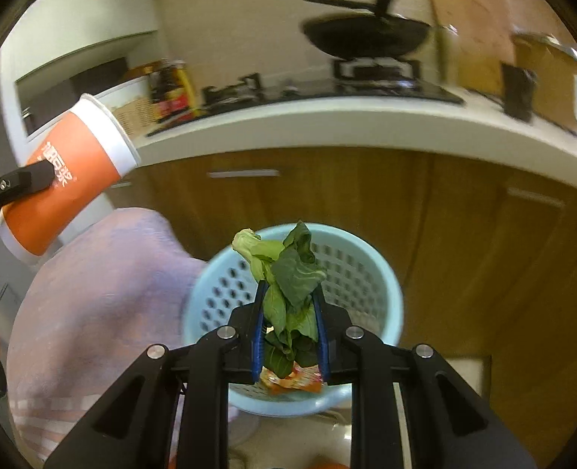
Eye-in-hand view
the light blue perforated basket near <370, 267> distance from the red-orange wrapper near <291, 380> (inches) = 8.5
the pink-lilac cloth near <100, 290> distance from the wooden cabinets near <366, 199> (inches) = 17.2
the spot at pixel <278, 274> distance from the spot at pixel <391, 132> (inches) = 9.3
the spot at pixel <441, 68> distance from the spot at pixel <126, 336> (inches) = 32.9
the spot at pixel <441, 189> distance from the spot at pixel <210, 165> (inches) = 15.6
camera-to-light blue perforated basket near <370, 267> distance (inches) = 11.5
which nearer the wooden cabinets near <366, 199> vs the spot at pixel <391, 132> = spot at pixel <391, 132>
